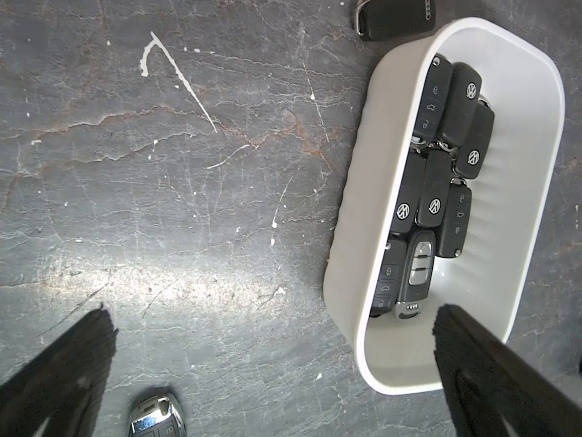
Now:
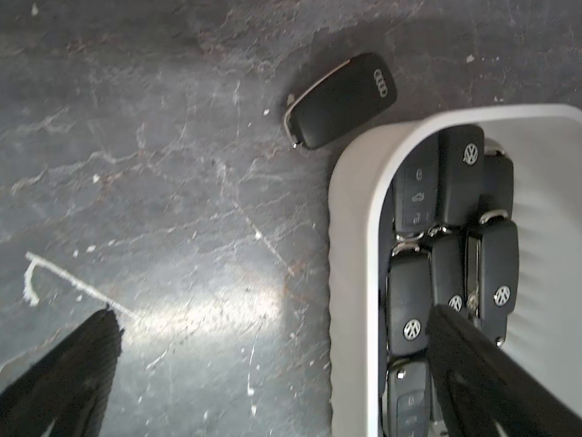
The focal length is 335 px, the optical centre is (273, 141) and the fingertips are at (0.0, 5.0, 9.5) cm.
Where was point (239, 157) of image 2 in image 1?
[315, 29]
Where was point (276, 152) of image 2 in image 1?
[341, 37]
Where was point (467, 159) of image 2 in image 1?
[468, 93]
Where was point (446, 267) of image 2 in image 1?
[435, 174]
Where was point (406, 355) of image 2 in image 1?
[393, 232]
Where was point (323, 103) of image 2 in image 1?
[386, 6]
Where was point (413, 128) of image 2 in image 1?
[449, 25]
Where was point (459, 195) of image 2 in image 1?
[456, 120]
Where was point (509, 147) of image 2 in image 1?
[493, 103]
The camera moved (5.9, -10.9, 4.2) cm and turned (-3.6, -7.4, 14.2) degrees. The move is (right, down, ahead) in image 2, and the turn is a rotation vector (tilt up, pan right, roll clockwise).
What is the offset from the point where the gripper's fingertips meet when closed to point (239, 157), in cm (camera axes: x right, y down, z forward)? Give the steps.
Same point in image 1: (315, 29)
Lens distortion: small
Corrected for the turn = (315, 29) rotated by (3.6, 7.4, -14.2) degrees = (328, -10)
Shift in y = -10 − 157 = -167 px
Pixels from centre = -10 − 141 = -151 px
Depth = (focal length × move down − pixels from centre × move ahead) / shift = (335 × (-10.9) − (-151) × 4.2) / (-167) = (-3651.5 − (-634.2)) / (-167) = -3017.3 / (-167) = 18.1 cm
Right of the camera = (x − centre x) × depth / focal length = (239 − 273) × 18.1 / 335 = -1.8 cm
Down from the camera = (y − centre y) × depth / focal length = (157 − 141) × 18.1 / 335 = 0.9 cm
From the fingertips = (right, down, depth) − fingertips = (-1.8, 0.9, 18.1) − (0.0, 5.0, 9.5) = (-1.8, -4.1, 8.6) cm
Between the fingers? no
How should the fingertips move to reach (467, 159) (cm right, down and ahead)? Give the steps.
Same point in image 1: (468, 93)
Lens distortion: small
Corrected for the turn = (468, 93) rotated by (3.6, 7.4, -14.2) degrees = (511, 9)
Shift in y = 9 − 159 = -150 px
Pixels from centre = 9 − 141 = -132 px
Depth = (focal length × move down − pixels from centre × move ahead) / shift = (335 × (-10.9) − (-132) × 4.2) / (-150) = (-3651.5 − (-554.4)) / (-150) = -3097.1 / (-150) = 20.6 cm
Right of the camera = (x − centre x) × depth / focal length = (467 − 273) × 20.6 / 335 = 11.9 cm
Down from the camera = (y − centre y) × depth / focal length = (159 − 141) × 20.6 / 335 = 1.1 cm
From the fingertips = (right, down, depth) − fingertips = (11.9, 1.1, 20.6) − (0.0, 5.0, 9.5) = (11.9, -3.9, 11.1) cm
Between the fingers? no
